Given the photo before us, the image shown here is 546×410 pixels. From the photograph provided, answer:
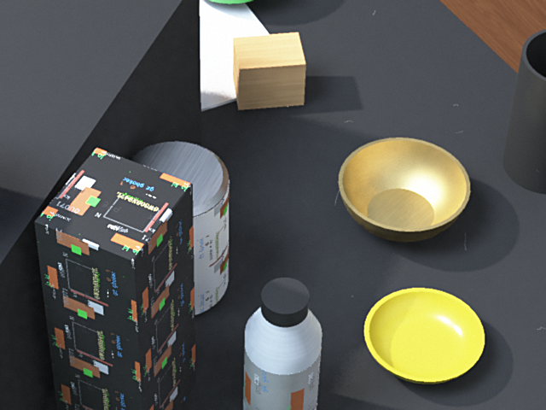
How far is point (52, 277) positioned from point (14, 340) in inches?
2.41

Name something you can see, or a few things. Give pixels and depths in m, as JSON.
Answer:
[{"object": "block", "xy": [269, 71], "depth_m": 1.245}, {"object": "box", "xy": [119, 287], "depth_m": 0.921}]

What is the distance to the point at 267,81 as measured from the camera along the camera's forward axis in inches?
49.30

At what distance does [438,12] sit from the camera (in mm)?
1367

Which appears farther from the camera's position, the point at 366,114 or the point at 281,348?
the point at 366,114

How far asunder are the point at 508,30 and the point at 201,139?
57.76 inches

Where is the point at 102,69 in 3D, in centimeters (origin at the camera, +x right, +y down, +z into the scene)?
(-11.3, -9.0, 104.8)

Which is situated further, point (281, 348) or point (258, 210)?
point (258, 210)

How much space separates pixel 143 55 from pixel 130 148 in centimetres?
6.7

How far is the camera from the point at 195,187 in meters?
1.058

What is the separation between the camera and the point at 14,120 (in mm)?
1011

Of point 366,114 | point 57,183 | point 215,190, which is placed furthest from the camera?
point 366,114

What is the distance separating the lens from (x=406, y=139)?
3.949 feet

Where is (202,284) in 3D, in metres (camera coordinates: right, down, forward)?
(-0.049, 0.055, 1.098)

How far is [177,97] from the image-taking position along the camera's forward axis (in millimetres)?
1152

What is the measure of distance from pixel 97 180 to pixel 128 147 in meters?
0.143

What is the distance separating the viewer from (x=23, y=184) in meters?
0.972

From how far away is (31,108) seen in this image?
101.9 centimetres
